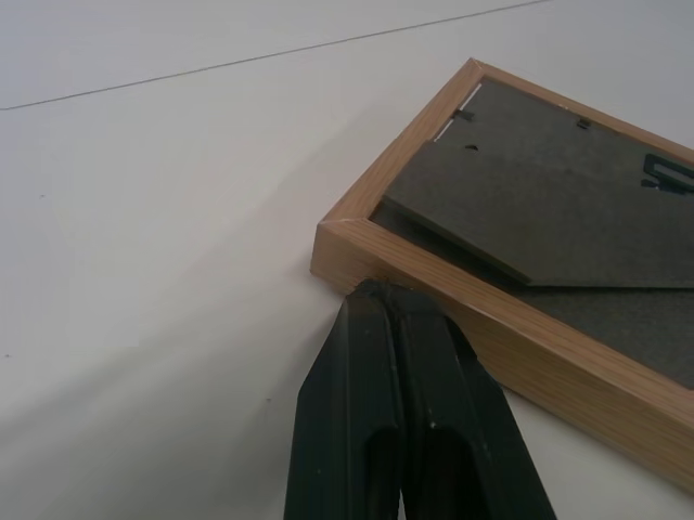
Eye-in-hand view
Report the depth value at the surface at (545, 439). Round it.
11 cm
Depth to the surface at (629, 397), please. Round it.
9 cm
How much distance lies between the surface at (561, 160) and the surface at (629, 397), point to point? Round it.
8 cm
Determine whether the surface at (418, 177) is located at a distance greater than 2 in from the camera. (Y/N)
Y
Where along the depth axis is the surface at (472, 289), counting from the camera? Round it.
10 cm
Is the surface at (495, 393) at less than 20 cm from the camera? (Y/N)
Y
